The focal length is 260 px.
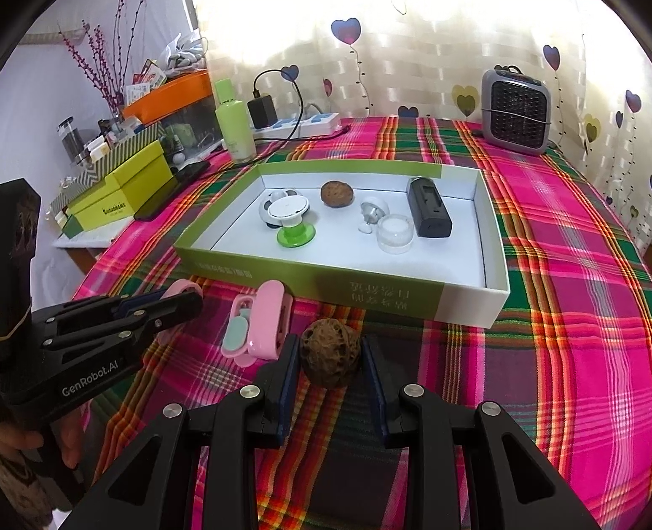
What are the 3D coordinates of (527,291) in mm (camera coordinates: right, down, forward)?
(139, 17, 140)

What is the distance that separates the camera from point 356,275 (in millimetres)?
136

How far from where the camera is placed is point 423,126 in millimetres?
405

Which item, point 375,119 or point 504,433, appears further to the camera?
point 375,119

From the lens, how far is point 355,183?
10.01 inches

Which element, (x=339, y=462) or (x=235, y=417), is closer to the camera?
(x=235, y=417)

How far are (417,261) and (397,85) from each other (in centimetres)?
46.5

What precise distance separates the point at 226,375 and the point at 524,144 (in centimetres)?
46.8

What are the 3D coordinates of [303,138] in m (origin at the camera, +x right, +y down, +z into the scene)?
(-0.041, -0.232, 0.435)

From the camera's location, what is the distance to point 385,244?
18.5 centimetres

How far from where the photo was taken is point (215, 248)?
0.232m

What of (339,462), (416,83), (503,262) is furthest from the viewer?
(416,83)

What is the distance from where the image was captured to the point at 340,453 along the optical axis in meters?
0.102

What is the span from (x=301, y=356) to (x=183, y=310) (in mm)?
86

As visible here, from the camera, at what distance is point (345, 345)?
10.5cm

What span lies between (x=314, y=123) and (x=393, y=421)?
0.464m

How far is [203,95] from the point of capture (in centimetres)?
48.1
